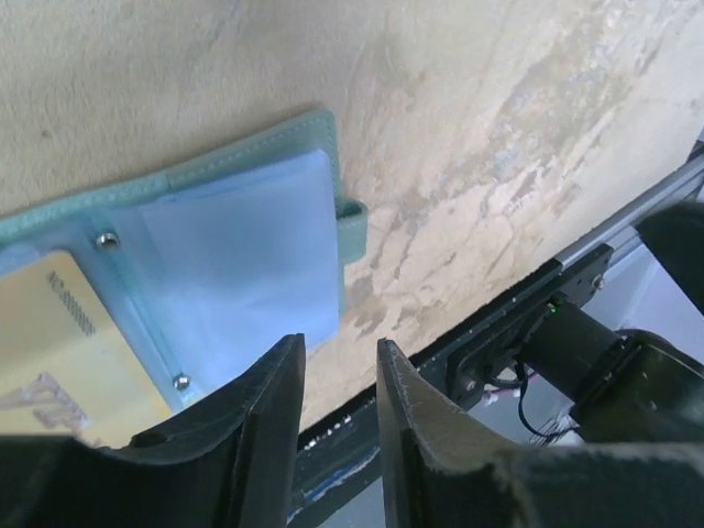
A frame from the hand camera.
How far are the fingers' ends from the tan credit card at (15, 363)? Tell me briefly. The distance separating the tan credit card at (15, 363) from the fingertips is 9.0 centimetres.
